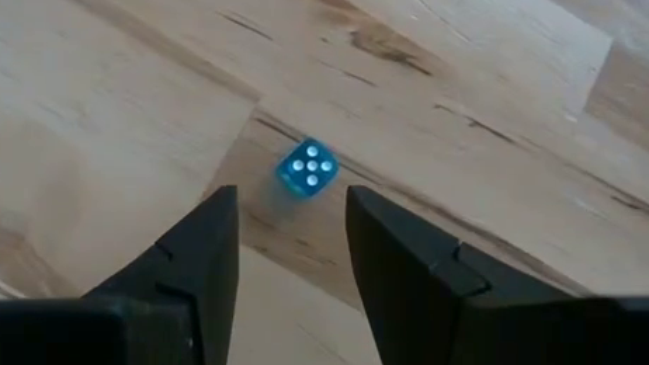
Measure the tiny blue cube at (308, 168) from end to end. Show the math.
True size: about 1.6 cm
Endpoints: (289, 188), (328, 149)
Size in pixels = sqrt((328 - 289)^2 + (188 - 149)^2) = 55 px
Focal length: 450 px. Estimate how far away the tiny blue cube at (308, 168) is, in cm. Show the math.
Depth = focal length * true size / size in pixels = 450 * 1.6 / 55 = 13.1 cm
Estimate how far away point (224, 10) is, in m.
0.15
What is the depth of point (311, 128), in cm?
14.9
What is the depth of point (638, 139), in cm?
16.3
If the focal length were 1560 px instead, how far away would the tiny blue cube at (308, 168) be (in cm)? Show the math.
Depth = focal length * true size / size in pixels = 1560 * 1.6 / 55 = 45.4 cm
